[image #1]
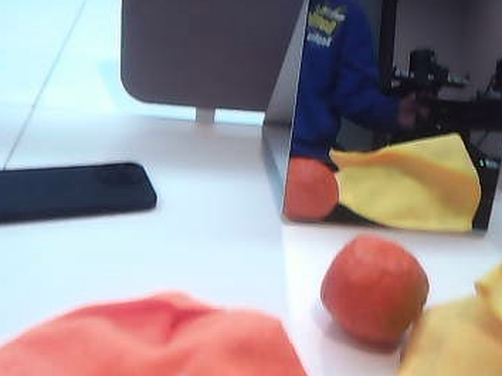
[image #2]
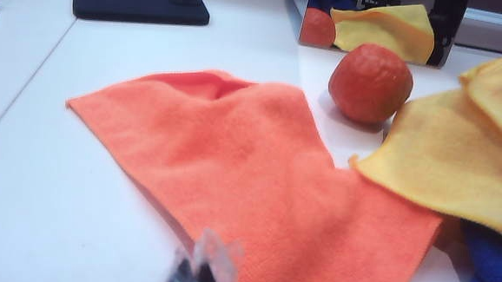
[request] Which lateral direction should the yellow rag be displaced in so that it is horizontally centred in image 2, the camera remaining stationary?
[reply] left
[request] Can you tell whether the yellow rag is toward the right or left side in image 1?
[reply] right
